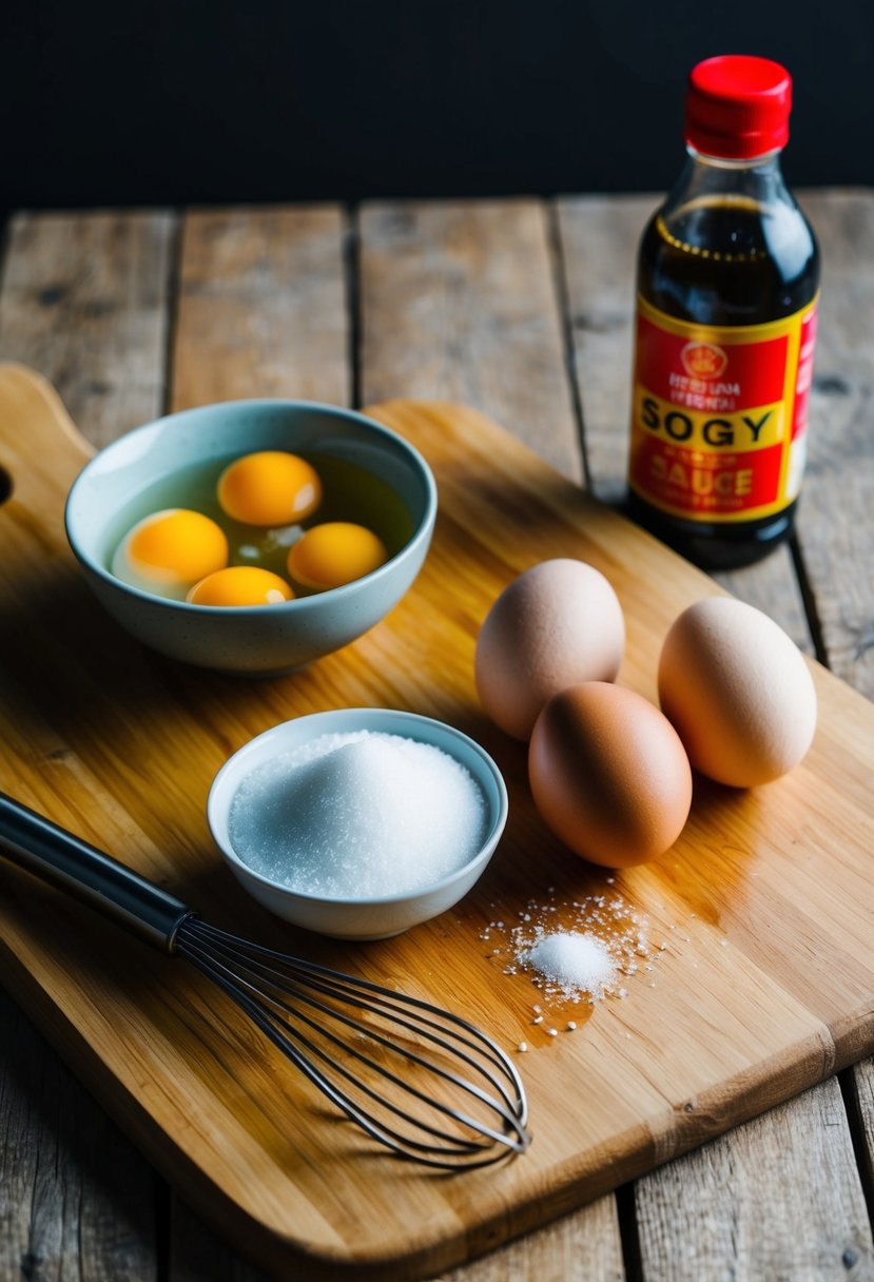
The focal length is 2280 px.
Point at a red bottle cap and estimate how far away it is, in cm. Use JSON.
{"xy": [738, 107], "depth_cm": 72.2}
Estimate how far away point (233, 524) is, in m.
0.78
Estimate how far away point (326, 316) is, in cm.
102.3
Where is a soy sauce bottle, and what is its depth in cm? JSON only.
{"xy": [724, 328], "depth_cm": 75.8}
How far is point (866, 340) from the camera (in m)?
0.99
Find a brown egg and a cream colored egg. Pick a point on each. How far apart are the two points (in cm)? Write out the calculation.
Brown egg: at (608, 775), depth ≈ 64.9 cm
Cream colored egg: at (737, 693), depth ≈ 67.8 cm
Offset across the image ≈ 4.6 cm
Depth offset = 67.8 - 64.9 = 2.9 cm
Distance = √(offset across the image² + depth offset²) = √(4.6² + 2.9²) = 5.4 cm
